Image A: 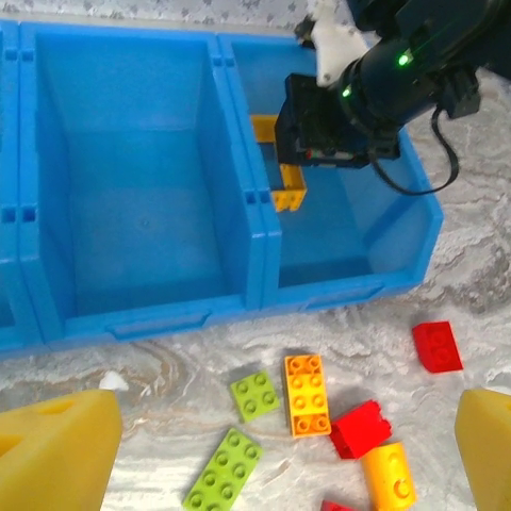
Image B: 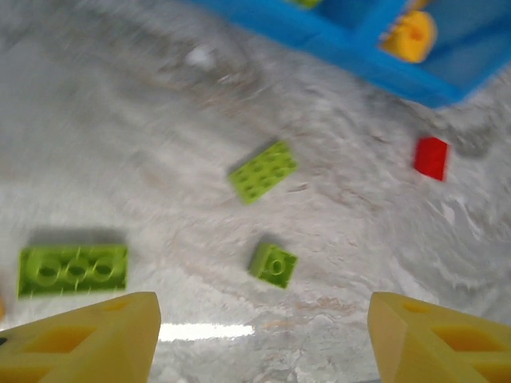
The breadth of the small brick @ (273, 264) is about 3.7 centimeters.
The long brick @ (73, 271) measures 3.2 centimeters across.
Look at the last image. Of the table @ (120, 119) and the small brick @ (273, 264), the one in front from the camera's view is the table.
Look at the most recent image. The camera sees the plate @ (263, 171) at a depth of 28.0 centimeters.
